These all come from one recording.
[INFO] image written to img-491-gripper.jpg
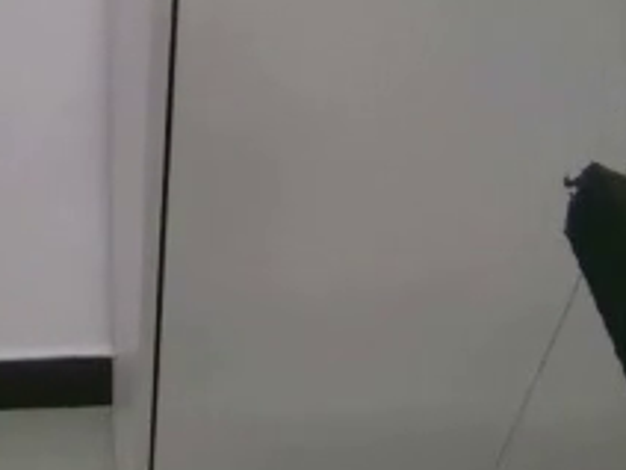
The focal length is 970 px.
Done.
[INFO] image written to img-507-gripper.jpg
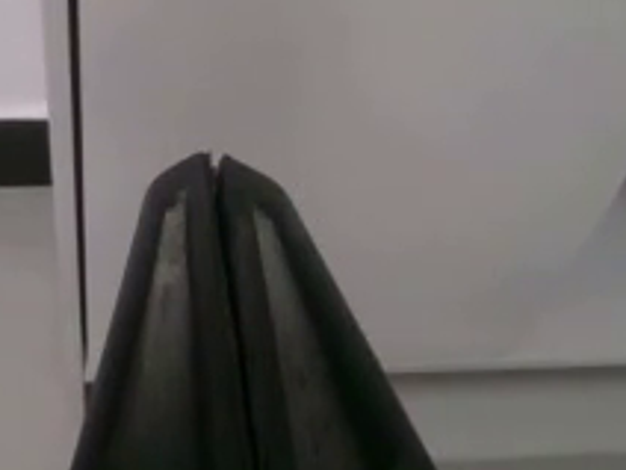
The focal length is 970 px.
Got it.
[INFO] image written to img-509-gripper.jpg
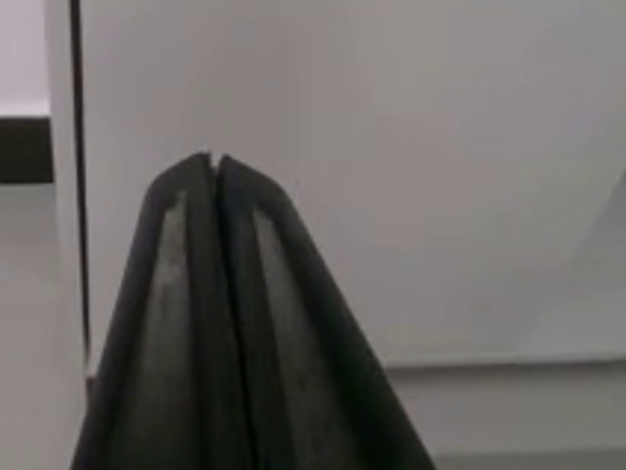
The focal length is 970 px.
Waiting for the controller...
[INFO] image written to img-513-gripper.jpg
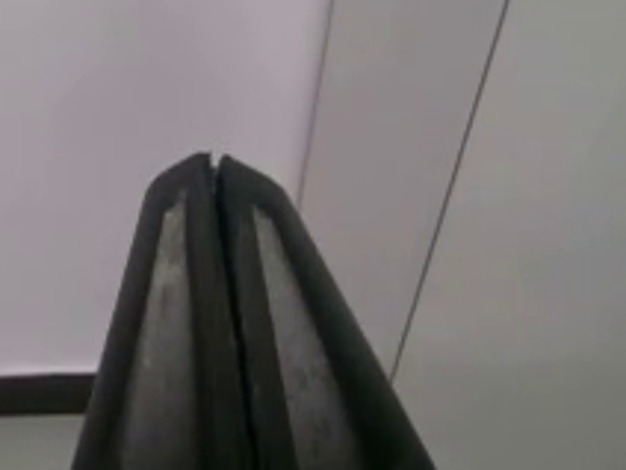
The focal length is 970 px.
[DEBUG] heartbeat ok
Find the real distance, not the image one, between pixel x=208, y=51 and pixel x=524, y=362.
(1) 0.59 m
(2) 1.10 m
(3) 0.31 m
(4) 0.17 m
(3) 0.31 m

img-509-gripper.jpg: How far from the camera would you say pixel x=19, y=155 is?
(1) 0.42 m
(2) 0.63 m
(2) 0.63 m

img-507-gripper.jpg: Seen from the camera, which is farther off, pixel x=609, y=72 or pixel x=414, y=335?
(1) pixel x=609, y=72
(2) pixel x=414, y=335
(2) pixel x=414, y=335

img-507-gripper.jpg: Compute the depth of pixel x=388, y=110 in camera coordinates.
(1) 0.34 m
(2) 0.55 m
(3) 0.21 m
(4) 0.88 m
(1) 0.34 m

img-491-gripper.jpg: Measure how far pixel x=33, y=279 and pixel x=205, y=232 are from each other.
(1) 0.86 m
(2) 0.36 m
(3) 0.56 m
(2) 0.36 m

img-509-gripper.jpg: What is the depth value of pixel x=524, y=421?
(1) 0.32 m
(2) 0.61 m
(2) 0.61 m

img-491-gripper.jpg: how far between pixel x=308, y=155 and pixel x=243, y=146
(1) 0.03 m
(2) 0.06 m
(1) 0.03 m

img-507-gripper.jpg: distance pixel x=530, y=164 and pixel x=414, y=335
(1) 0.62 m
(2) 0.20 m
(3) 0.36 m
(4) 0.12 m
(4) 0.12 m

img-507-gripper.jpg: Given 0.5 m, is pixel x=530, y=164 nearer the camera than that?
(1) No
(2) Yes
(2) Yes

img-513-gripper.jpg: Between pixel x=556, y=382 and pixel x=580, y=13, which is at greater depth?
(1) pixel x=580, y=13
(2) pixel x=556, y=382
(2) pixel x=556, y=382

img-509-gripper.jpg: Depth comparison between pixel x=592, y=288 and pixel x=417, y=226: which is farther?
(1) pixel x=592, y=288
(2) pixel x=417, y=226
(1) pixel x=592, y=288

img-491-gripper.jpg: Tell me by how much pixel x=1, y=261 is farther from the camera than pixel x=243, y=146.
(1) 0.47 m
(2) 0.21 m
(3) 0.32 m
(3) 0.32 m

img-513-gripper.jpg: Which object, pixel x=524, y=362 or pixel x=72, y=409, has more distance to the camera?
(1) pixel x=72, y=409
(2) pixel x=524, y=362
(1) pixel x=72, y=409

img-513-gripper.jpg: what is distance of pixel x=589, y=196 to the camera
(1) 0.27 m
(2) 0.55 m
(2) 0.55 m

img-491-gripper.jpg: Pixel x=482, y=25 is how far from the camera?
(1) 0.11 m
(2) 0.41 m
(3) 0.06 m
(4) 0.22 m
(2) 0.41 m

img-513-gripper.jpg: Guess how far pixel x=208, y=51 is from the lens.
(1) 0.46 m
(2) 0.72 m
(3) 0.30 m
(2) 0.72 m

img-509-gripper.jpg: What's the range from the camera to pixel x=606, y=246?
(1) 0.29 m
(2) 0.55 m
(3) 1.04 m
(2) 0.55 m

